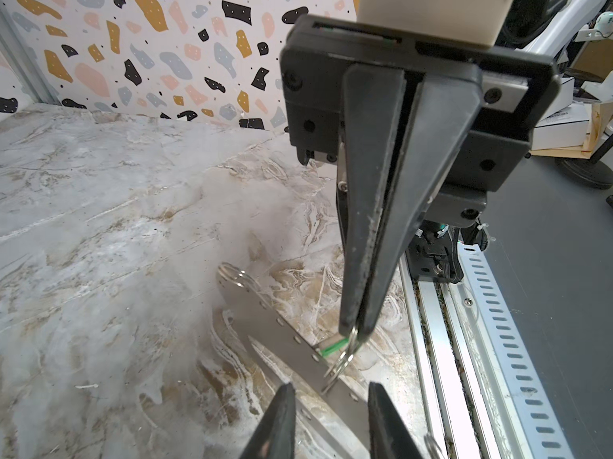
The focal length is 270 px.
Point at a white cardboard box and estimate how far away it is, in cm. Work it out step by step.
Location: (558, 131)
Edge pixels: (559, 111), (562, 146)
Size in pixels = √((562 - 559)² + (146 - 111)²) = 35 px
Real size ≈ 7.3 cm
Depth = focal length · real size / size in pixels = 270 · 7.3 / 35 = 56.3 cm
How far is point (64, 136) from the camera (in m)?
0.481
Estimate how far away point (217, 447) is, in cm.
21.9
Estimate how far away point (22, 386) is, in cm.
23.2
